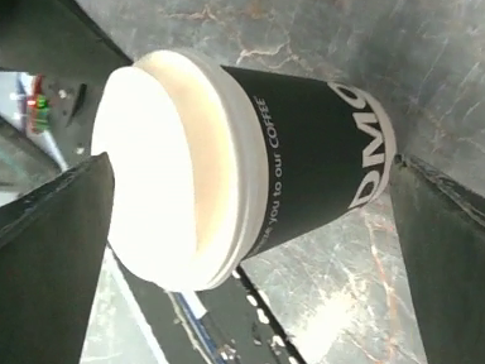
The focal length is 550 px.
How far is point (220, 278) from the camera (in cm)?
18.5
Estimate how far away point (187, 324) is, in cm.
38.2
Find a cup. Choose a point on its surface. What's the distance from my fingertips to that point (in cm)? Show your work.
Where the fingertips would meet: pixel (250, 165), depth ≈ 15.0 cm
Cup: pixel (253, 152), depth ≈ 17.6 cm
Ahead = object depth - fingertip depth = 17.6 - 15.0 = 2.6 cm
Right of the fingertips ≈ 0.1 cm
Down from the fingertips ≈ -0.1 cm
Straight-line distance = sqrt(ahead^2 + right^2 + down^2) = sqrt(2.6^2 + 0.1^2 + (-0.1)^2) = 2.6 cm
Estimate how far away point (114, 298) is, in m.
0.461
